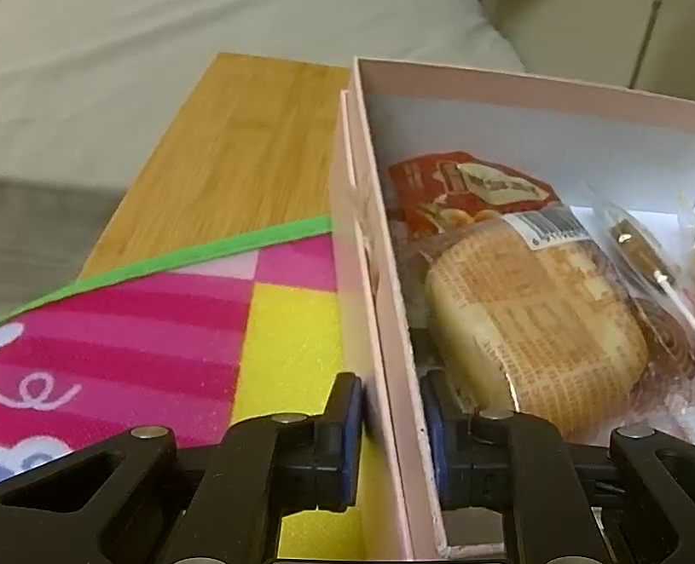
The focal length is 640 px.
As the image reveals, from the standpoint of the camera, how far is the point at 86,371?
19.5 centimetres

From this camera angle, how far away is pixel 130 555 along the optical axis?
72 mm

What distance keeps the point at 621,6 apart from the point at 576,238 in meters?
0.308

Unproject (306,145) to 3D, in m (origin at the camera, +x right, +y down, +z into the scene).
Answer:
(-0.022, -0.072, 0.333)

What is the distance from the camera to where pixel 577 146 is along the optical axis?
0.277m

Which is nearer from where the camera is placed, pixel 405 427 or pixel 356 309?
pixel 405 427

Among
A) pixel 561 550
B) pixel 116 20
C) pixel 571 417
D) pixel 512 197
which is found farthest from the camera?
pixel 116 20

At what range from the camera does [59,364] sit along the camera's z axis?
19.5 cm

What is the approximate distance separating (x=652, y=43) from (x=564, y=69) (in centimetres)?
15.2

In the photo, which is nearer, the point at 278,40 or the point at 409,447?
the point at 409,447

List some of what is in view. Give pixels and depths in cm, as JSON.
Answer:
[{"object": "slim brown wrapped snack", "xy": [639, 252], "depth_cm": 24.3}, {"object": "red snack packet", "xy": [457, 182], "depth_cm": 25.3}, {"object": "pink cardboard box", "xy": [639, 116], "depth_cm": 26.9}]

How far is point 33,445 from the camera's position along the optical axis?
171mm

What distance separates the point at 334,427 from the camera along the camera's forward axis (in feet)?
0.358

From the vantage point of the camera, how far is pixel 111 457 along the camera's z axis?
0.085 metres

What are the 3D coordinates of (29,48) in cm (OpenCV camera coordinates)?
(-30.8, -21.6, 52.8)

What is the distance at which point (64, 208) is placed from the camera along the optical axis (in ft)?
1.486

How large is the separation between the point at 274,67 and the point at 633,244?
0.853 feet

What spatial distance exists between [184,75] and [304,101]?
20.3cm
